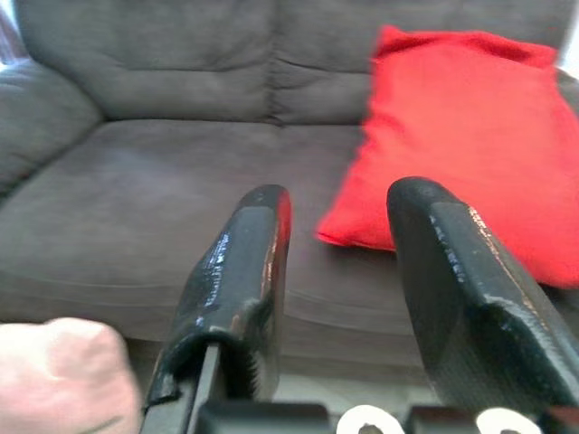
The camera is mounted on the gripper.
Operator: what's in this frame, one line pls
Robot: A black two-fingered gripper is open in front of a dark grey sofa with a bright red cushion or piece of fabric on its right side.
Operator: How far is the red pillow near (470, 136) to the point at (502, 116)? No need to be exact.
Robot: 9 cm
Operator: What is the depth value of the point at (113, 318)? No need to be exact.
Robot: 62 cm
Operator: I want to know how far the point at (96, 369) is from the point at (575, 199). No need to be exact.
Robot: 77 cm
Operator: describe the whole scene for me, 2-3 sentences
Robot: The view looks past two black gripper fingers toward a dark grey sofa, which is slightly blurry. A bright red, soft item that looks like a cushion or folded fabric sits on the right side of the seat. A pale pink, soft-looking object is partly visible at the lower left, and there's nothing between the fingers.
